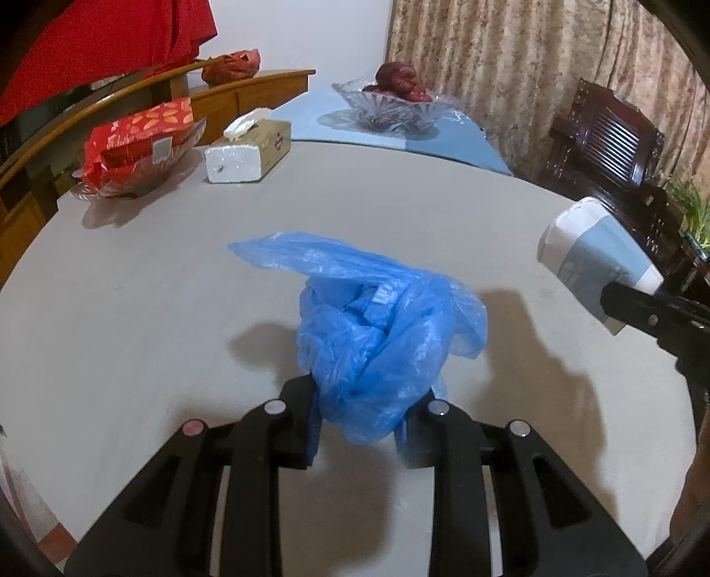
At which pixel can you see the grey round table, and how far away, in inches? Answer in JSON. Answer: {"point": [155, 310], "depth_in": 7.5}
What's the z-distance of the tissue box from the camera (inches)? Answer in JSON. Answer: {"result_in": 11.3}
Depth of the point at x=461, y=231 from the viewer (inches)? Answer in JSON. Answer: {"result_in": 10.8}
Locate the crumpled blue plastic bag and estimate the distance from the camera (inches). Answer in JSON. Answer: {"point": [382, 328], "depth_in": 3.5}
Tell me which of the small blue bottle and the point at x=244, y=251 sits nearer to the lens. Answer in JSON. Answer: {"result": null}
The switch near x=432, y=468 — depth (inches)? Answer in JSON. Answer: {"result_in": null}
